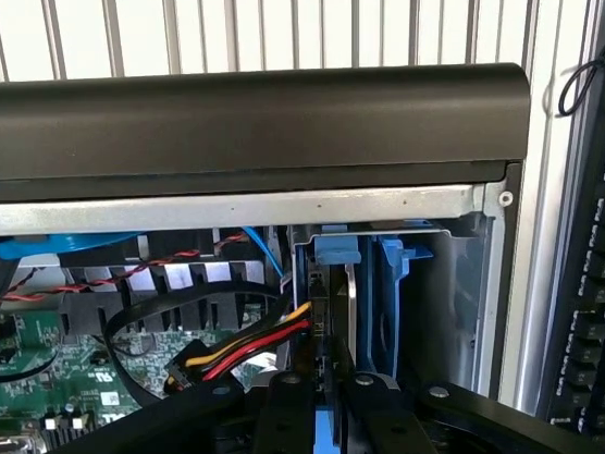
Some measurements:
**How far into the scene is the slatted metal table at [264, 19], counting from the camera?
A. 288mm
B. 69mm
C. 111mm
D. 179mm**
A

**Tell me whether the spot at [423, 192] is closer to the camera than the spot at [161, 392].
A. Yes
B. No**
A

**Distance of the slatted metal table at [264, 19] relative to the black keyboard at [603, 291]?
A. 179mm
B. 106mm
C. 303mm**
C

**From where this photo was taken, how far away is the black keyboard at [603, 291]?
A. 522mm
B. 886mm
C. 1503mm
D. 308mm**
D

